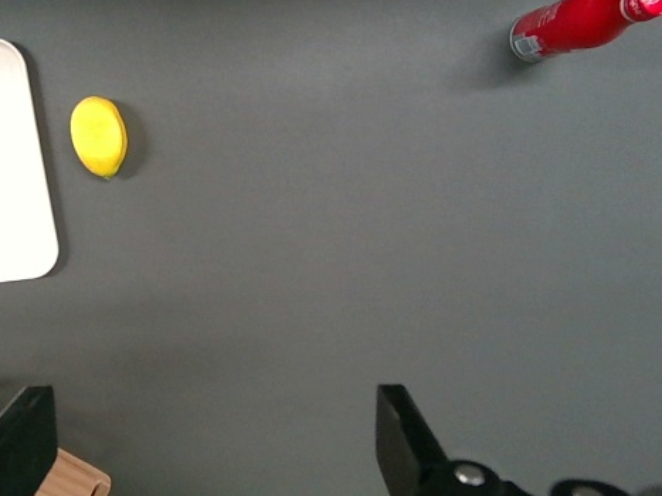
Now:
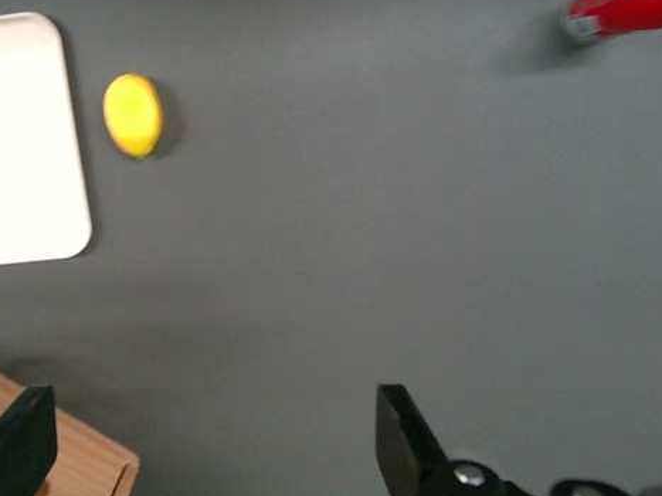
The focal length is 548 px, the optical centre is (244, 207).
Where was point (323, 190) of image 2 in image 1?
[287, 206]
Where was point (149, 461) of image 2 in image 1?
[121, 481]
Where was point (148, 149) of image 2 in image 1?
[114, 169]
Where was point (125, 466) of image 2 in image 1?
[96, 487]
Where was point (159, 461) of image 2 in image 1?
[131, 481]
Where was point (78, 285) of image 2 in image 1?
[47, 305]
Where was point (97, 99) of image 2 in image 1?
[63, 122]
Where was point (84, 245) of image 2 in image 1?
[52, 266]
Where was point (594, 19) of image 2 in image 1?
[536, 38]
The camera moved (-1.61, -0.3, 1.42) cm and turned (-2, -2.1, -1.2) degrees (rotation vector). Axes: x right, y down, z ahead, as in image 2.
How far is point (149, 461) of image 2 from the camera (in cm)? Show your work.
Same point in image 1: (121, 481)
Lens distortion: small
With the camera's turn undone = (121, 481) rotated by (2, 2.1, 1.2) degrees = (138, 453)
Parallax in x = 138 - 149 = -11 px
Pixels from centre = 138 - 244 = -106 px
Depth = (focal length × move right - pixels from centre × move ahead) / parallax = (548 × (-1.61) - (-106) × 1.42) / (-11) = (-882.28 - (-150.52)) / (-11) = -731.76 / (-11) = 66.5 cm
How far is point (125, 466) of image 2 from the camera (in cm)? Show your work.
Same point in image 1: (96, 487)
Lens distortion: small
With the camera's turn undone = (96, 487) rotated by (2, 2.1, 1.2) degrees = (114, 458)
Parallax in x = 114 - 125 = -11 px
Pixels from centre = 114 - 244 = -130 px
Depth = (focal length × move right - pixels from centre × move ahead) / parallax = (548 × (-1.61) - (-130) × 1.42) / (-11) = (-882.28 - (-184.6)) / (-11) = -697.68 / (-11) = 63.4 cm
